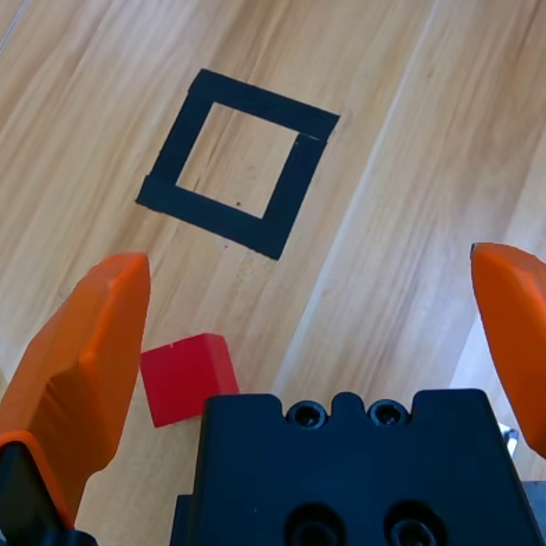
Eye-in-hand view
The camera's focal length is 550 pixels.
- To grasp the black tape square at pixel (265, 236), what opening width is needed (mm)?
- It's about 101 millimetres across.
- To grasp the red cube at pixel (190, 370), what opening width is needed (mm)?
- It's about 49 millimetres across.
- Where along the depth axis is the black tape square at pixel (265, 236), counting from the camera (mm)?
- 339 millimetres or so.
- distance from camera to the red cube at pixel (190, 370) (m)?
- Estimated at 0.287 metres.
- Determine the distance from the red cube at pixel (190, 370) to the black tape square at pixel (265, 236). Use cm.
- Best guess: 9.6 centimetres.
